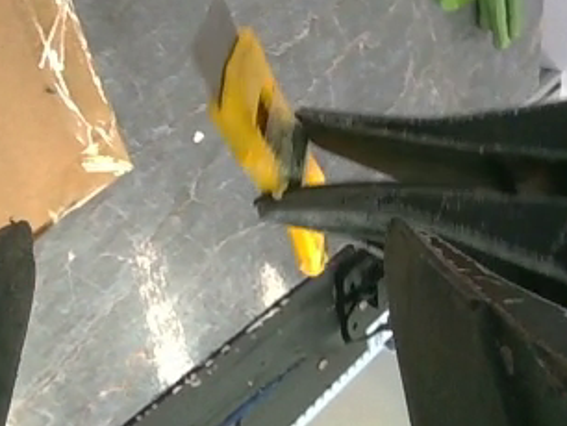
Could you work out the distance between point (430, 282) and the yellow utility knife at pixel (254, 117)? Measure in mm. Roughly is fine. Return JSON. -> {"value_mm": 58}
Based on this photo, what's the distance between point (427, 415) and point (423, 106)? Measure in mm. Roughly is fine. Return JSON. -> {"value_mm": 494}
I want to know how far point (430, 282) is from the camera. Measure in mm. Roughly is fine. Return JSON. -> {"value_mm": 118}
Work out how far point (113, 362) is from point (278, 412). Measure in mm. Roughly is fine. Return JSON. -> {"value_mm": 181}
How far away from the viewer does the yellow utility knife at pixel (254, 117) sit? Measure in mm. Roughly is fine. Return JSON. -> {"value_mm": 157}
Given point (278, 412) and point (113, 362), return the one closer to the camera. Return JSON. -> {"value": "point (113, 362)"}
Who is nearer to the camera, point (28, 156) or point (134, 156)? Return JSON. -> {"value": "point (28, 156)"}
